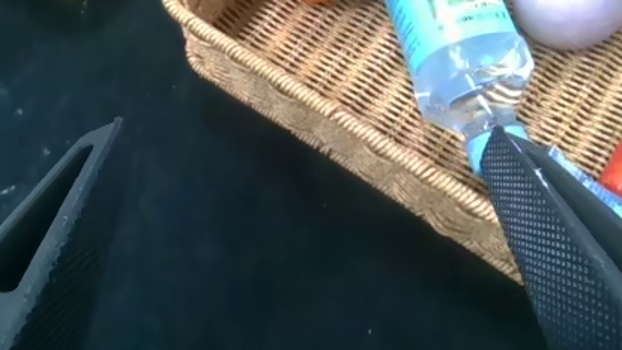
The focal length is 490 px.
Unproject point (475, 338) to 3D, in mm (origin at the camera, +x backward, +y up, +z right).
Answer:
(-283, -91, 91)

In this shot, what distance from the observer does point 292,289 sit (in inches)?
11.46

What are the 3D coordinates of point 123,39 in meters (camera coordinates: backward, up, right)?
(-0.344, 0.099, -0.137)

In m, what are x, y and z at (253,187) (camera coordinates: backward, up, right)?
(-0.311, -0.008, -0.037)

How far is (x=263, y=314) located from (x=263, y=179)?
0.08 meters

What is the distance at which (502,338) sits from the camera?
283mm

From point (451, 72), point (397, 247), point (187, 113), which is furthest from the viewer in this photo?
point (187, 113)

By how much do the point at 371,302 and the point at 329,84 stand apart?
0.14m

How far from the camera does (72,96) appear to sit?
33.0 cm

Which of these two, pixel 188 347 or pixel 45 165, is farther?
pixel 45 165

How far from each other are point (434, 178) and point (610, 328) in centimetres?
16.0

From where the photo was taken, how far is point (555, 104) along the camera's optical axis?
32.4 cm

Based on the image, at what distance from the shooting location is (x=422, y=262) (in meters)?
0.30

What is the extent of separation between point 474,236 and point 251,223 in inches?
5.08

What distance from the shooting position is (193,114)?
327 mm

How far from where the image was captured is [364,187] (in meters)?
0.31

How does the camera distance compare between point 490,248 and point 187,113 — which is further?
point 187,113

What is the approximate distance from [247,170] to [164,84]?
0.288ft

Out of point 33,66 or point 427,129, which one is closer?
point 427,129

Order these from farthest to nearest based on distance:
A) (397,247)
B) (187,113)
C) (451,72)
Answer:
(187,113) → (397,247) → (451,72)

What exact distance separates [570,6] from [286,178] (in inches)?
7.71

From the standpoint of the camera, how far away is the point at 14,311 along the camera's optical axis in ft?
0.24

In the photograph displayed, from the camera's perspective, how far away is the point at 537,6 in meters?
0.30
